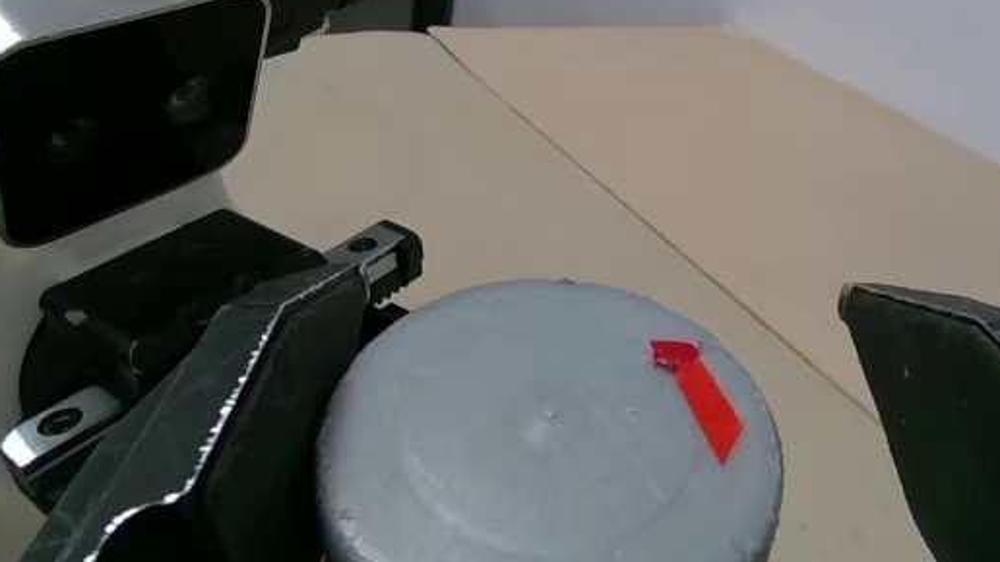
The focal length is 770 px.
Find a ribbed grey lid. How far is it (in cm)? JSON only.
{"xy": [514, 458], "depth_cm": 7.2}
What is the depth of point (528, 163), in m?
0.505
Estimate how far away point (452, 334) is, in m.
0.086
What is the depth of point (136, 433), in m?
0.062
